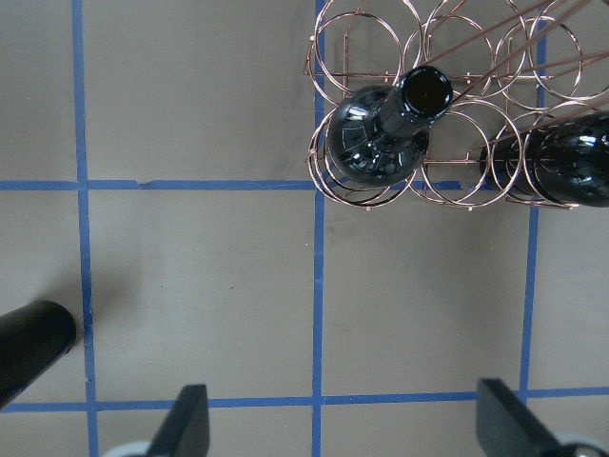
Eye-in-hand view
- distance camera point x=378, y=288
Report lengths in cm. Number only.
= 47.9
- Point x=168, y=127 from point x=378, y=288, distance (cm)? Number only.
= 27.8
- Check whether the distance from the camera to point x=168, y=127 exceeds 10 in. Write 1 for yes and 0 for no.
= 1
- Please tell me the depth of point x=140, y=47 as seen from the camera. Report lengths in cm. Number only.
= 43.9
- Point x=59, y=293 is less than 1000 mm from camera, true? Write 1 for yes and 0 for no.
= 1
